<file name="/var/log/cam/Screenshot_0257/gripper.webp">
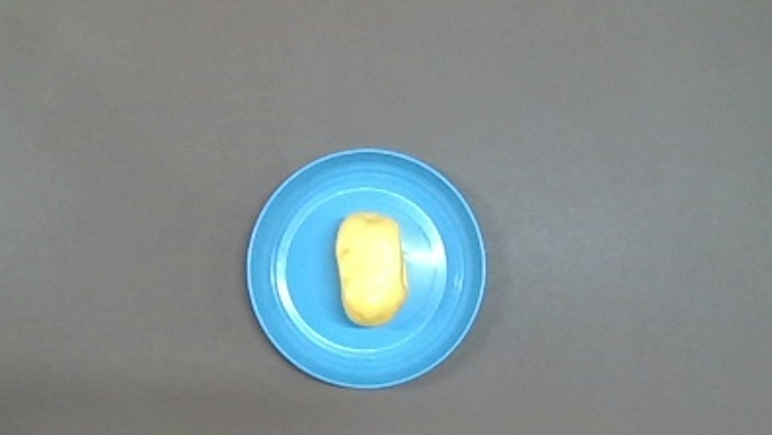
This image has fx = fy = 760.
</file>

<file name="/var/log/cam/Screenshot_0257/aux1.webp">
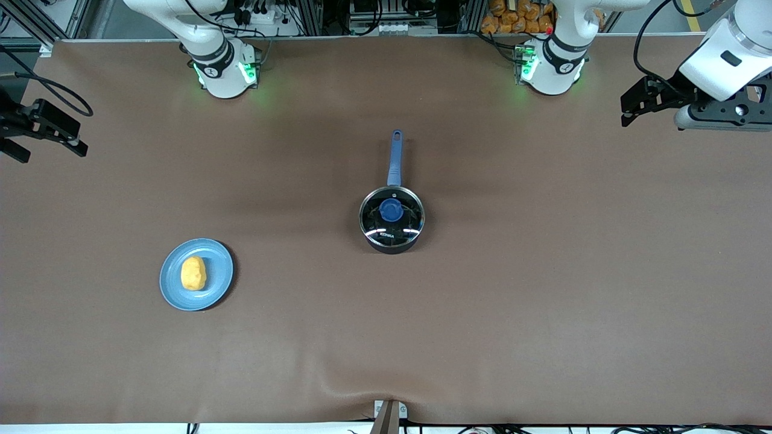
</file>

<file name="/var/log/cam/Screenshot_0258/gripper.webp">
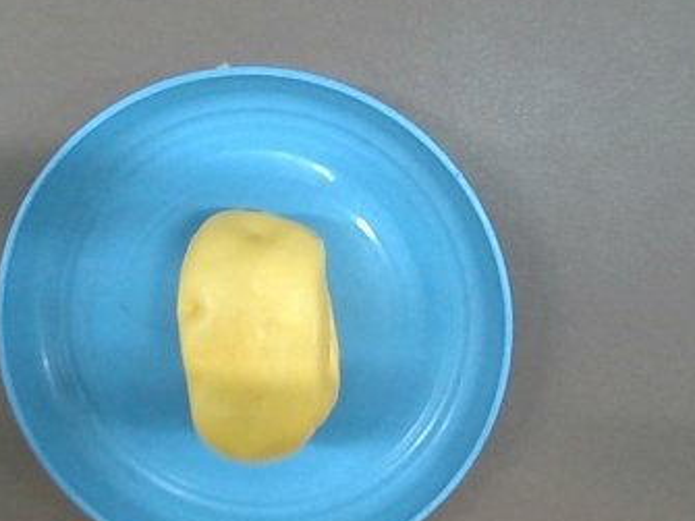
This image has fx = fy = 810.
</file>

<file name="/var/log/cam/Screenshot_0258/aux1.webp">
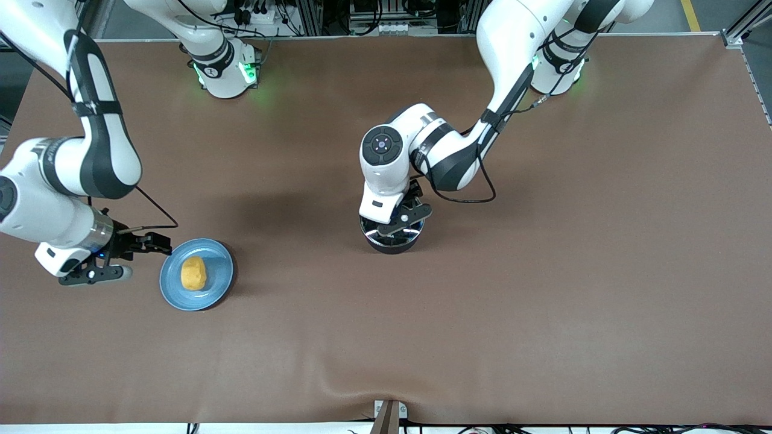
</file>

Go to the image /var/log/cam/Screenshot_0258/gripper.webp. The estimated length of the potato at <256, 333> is 0.09 meters.
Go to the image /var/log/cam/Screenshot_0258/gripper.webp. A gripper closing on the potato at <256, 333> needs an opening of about 0.05 meters.
